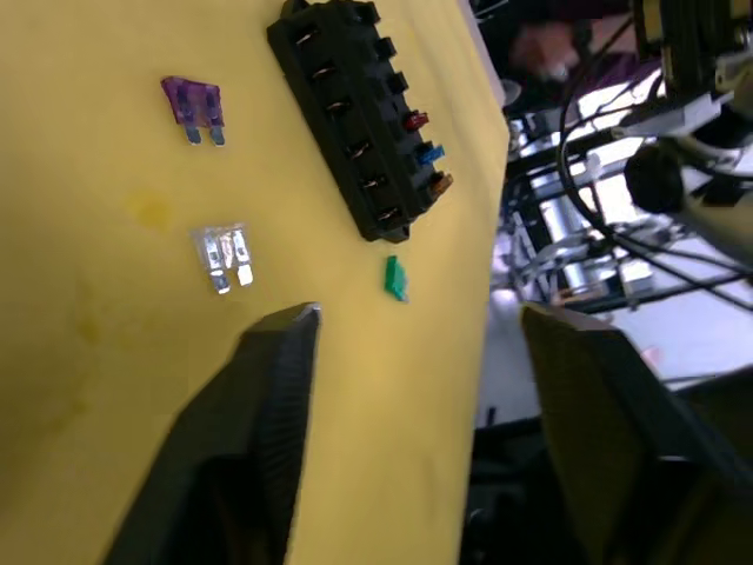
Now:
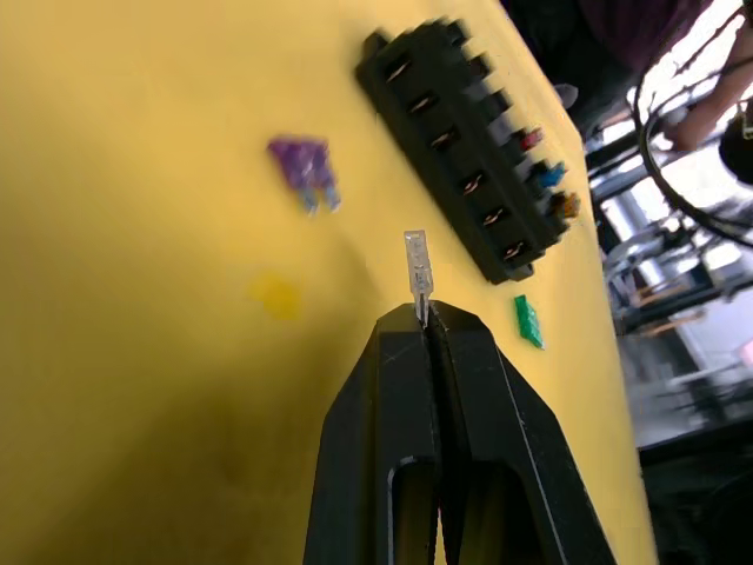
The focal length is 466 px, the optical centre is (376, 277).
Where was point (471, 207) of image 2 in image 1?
[355, 170]
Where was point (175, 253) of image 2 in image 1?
[55, 154]
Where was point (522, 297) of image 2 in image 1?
[394, 257]
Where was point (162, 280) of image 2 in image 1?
[39, 172]
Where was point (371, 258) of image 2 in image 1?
[244, 194]
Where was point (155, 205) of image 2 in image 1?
[41, 111]
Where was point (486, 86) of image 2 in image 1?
[388, 67]
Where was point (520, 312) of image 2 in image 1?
[389, 269]
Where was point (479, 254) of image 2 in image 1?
[358, 213]
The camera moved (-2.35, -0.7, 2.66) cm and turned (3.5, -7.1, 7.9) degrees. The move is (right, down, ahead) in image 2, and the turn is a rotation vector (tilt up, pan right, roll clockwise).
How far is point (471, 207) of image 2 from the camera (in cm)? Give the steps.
Same point in image 1: (355, 170)
Lens distortion: small
Without the rotation = (355, 170) rotated by (-3.5, 7.1, -7.9) degrees = (400, 199)
Shift in x = 400 - 471 = -71 px
Pixels from centre = 400 - 376 = 24 px
Depth = (focal length · move right - pixels from centre · move ahead) / shift = (466 · (-2.35) - 24 · 2.66) / (-71) = (-1095.1 - 63.84) / (-71) = -1158.94 / (-71) = 16.3 cm
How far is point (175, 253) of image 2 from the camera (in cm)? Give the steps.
Same point in image 1: (55, 154)
Lens distortion: small
Without the rotation = (55, 154) rotated by (-3.5, 7.1, -7.9) degrees = (126, 229)
Shift in x = 126 - 175 = -49 px
Pixels from centre = 126 - 376 = -250 px
Depth = (focal length · move right - pixels from centre · move ahead) / shift = (466 · (-2.35) - (-250) · 2.66) / (-49) = (-1095.1 - (-665)) / (-49) = -430.1 / (-49) = 8.8 cm
